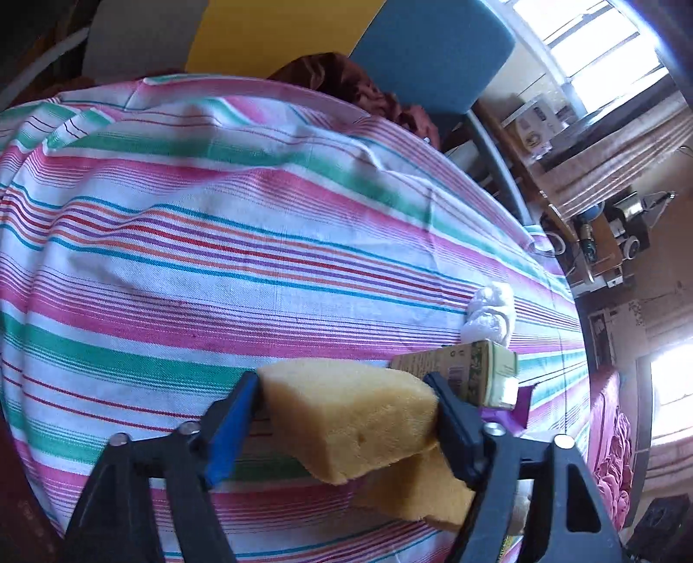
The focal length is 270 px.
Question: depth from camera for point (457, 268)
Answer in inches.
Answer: about 8.8 in

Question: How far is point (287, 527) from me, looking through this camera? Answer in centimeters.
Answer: about 9.8 cm

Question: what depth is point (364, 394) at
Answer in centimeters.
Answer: about 7.5 cm

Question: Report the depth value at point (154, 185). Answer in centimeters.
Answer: about 11.4 cm

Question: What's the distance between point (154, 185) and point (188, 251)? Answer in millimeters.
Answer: about 50 mm

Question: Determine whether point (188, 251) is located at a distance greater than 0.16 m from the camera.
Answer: nope

